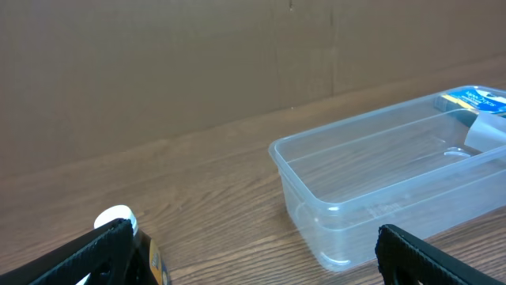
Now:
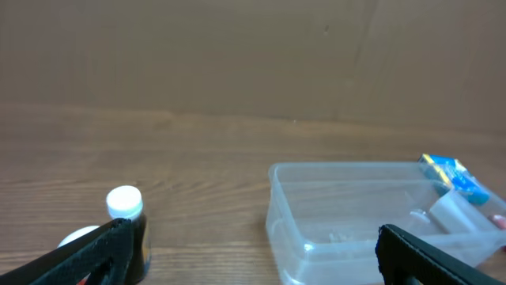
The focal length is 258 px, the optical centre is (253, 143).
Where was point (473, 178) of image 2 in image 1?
[500, 98]
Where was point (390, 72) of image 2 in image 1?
[371, 27]
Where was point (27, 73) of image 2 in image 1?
[18, 144]
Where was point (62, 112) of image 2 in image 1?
[61, 171]
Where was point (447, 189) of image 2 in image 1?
[475, 115]
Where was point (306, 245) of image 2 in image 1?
[331, 209]
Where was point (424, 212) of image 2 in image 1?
[459, 149]
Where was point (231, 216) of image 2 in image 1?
[249, 215]
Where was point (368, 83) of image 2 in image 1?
[353, 45]
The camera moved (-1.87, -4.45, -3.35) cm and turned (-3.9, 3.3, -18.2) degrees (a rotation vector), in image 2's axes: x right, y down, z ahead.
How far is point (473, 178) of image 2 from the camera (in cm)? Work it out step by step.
In image 1: (500, 98)
Lens distortion: small
Without the rotation = (500, 98) rotated by (3.9, -3.3, 18.2) degrees = (478, 157)
Disparity in y = 157 - 178 = -21 px
Pixels from centre = 157 - 143 = 14 px
Depth = (focal length * move down - pixels from centre * move ahead) / disparity = (258 * (-4.45) - 14 * (-3.35)) / (-21) = (-1148.1 - (-46.9)) / (-21) = -1101.2 / (-21) = 52.4 cm
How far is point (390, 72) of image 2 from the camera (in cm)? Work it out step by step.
In image 1: (371, 27)
Lens distortion: small
Without the rotation = (371, 27) rotated by (3.9, -3.3, 18.2) degrees = (389, 50)
Disparity in y = 50 - 72 = -22 px
Pixels from centre = 50 - 143 = -93 px
Depth = (focal length * move down - pixels from centre * move ahead) / disparity = (258 * (-4.45) - (-93) * (-3.35)) / (-22) = (-1148.1 - 311.55) / (-22) = -1459.65 / (-22) = 66.3 cm
